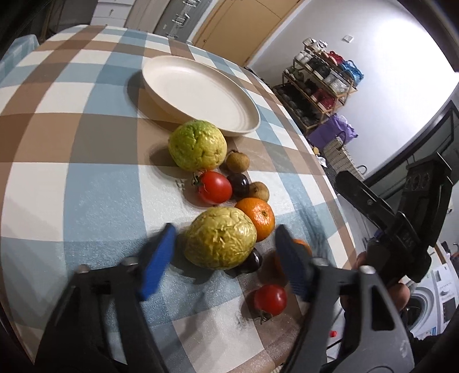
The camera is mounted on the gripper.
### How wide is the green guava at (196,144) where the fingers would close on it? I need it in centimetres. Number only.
4.6

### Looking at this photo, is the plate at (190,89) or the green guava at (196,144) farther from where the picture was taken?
plate

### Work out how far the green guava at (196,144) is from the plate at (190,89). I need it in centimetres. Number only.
16.5

